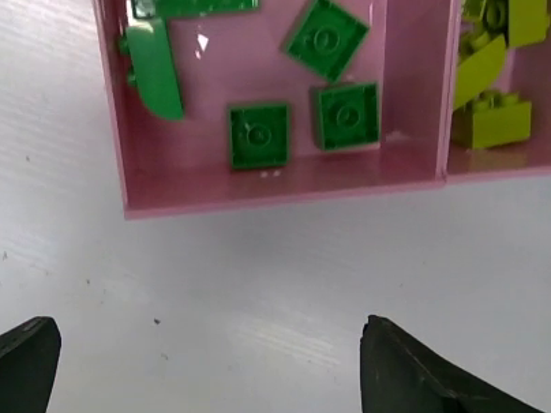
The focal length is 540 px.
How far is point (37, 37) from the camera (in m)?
0.277
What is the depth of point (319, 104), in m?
0.278
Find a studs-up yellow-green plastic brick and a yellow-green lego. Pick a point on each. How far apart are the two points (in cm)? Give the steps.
Studs-up yellow-green plastic brick: at (517, 7), depth ≈ 25.7 cm
Yellow-green lego: at (480, 52), depth ≈ 26.3 cm
Difference in the image plane ≈ 2.5 cm
Depth difference = 26.3 - 25.7 = 0.6 cm
Distance = √(difference in the image plane² + depth difference²) = √(2.5² + 0.6²) = 2.6 cm
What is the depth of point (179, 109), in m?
0.263
